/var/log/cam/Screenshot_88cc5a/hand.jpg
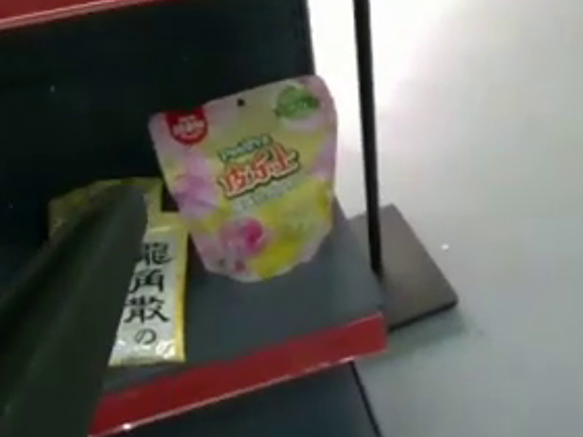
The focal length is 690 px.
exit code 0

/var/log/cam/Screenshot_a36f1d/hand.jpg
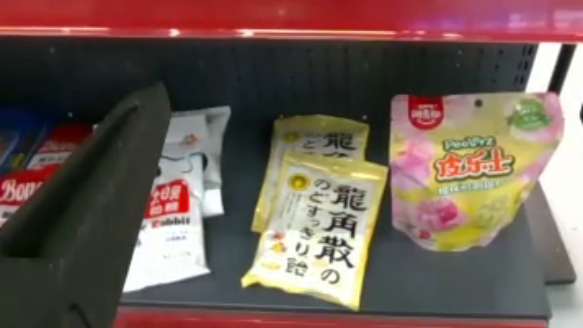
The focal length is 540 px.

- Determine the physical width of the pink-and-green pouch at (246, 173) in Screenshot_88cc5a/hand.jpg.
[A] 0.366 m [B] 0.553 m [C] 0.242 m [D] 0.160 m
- D
